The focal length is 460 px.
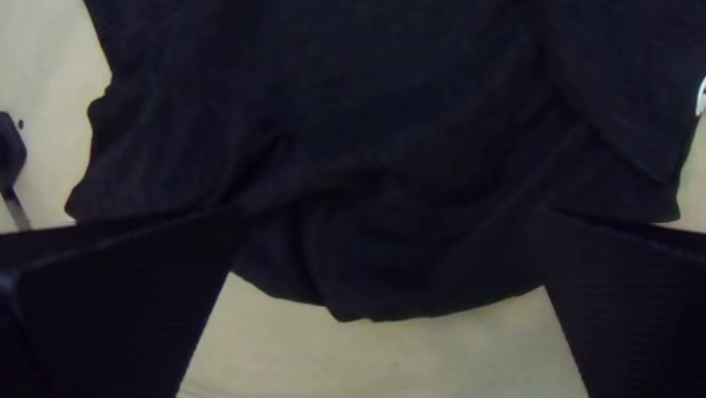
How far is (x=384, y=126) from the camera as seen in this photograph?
20.4 cm

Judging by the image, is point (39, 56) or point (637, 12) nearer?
point (637, 12)

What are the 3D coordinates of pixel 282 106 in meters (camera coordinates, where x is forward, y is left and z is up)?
(0.215, 0.034, 0.044)

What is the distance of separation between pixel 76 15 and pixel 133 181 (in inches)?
5.06

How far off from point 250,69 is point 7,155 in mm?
218

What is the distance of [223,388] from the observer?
261 mm

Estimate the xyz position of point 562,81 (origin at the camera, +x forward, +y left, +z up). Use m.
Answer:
(0.175, -0.089, 0.047)

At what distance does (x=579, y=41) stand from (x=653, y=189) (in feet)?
0.244

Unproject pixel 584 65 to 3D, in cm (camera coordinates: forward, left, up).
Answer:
(16.9, -9.8, 5.3)

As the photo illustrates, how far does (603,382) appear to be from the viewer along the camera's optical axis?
0.077 metres

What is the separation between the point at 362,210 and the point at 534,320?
104mm

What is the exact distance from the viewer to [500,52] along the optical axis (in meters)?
0.185

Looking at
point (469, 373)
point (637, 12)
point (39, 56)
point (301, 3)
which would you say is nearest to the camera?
point (637, 12)

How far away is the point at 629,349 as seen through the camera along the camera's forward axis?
6.7 centimetres

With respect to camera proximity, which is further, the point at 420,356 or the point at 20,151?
the point at 20,151

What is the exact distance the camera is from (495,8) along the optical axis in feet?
0.620

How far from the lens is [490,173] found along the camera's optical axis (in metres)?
0.194

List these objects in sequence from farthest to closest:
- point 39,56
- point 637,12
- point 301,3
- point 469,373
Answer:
point 39,56 → point 469,373 → point 301,3 → point 637,12

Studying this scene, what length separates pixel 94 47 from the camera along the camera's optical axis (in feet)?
0.784

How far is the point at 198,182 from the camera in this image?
20.7 cm

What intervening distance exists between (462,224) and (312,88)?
0.095 meters

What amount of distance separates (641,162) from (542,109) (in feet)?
0.168

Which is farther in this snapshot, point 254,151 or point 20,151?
point 20,151
